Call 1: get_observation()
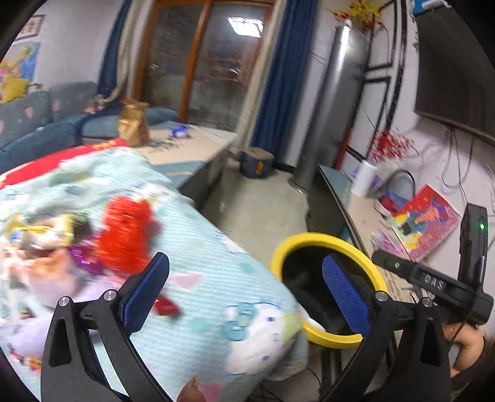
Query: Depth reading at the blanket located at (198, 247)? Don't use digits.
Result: twenty-four centimetres
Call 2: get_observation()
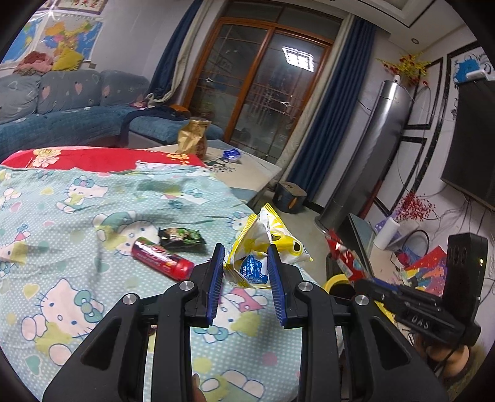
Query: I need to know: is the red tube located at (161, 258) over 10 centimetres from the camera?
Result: yes
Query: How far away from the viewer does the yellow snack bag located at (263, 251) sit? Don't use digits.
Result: eleven centimetres
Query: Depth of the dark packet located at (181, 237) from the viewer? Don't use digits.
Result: thirty centimetres
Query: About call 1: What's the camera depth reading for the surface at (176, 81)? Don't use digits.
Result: one hundred ninety-nine centimetres
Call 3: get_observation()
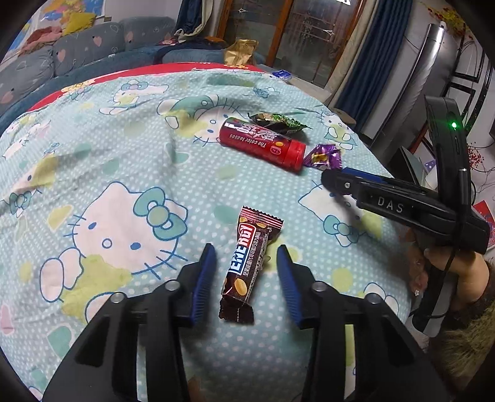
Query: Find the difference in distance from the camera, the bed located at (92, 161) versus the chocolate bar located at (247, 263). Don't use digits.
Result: three centimetres
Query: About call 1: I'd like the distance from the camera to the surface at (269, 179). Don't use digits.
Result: one hundred ninety-four centimetres
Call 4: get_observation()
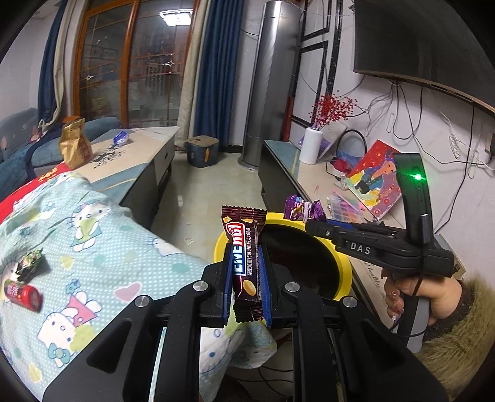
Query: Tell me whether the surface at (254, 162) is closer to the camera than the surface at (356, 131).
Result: no
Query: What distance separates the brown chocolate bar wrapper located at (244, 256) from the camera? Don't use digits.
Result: eleven centimetres
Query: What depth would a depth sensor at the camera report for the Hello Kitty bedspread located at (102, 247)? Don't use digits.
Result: twenty-two centimetres
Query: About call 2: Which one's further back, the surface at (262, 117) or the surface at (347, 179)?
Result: the surface at (262, 117)
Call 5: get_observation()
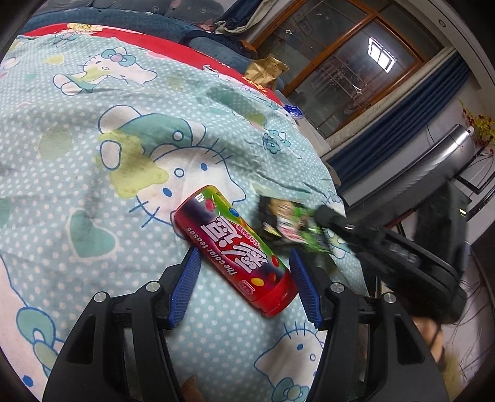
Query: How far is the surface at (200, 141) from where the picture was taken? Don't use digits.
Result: fourteen centimetres
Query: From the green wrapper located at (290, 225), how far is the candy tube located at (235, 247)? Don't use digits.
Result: five centimetres
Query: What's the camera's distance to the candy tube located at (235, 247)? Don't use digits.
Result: eleven centimetres
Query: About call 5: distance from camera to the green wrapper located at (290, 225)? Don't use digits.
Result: fourteen centimetres
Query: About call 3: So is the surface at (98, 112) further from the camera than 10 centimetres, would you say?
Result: yes
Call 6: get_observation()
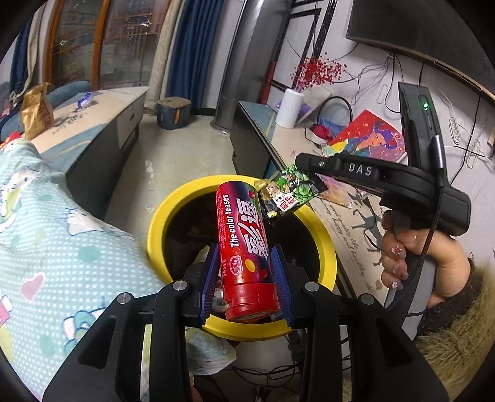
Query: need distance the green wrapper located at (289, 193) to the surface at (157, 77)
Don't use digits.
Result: one hundred eighty-eight centimetres
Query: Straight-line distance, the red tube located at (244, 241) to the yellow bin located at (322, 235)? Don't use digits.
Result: twenty-three centimetres
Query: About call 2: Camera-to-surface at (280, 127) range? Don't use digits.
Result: two hundred thirty-one centimetres
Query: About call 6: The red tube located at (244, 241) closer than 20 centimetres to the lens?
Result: yes
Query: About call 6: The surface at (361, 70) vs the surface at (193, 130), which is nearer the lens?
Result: the surface at (361, 70)
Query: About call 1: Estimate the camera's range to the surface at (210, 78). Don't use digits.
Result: two hundred centimetres
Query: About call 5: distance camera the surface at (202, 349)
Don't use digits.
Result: eight centimetres
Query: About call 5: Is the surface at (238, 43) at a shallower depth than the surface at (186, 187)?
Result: no
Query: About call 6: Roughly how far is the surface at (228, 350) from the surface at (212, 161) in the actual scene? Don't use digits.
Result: one hundred twenty-four centimetres
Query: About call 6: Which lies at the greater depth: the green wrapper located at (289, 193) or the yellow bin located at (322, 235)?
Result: the yellow bin
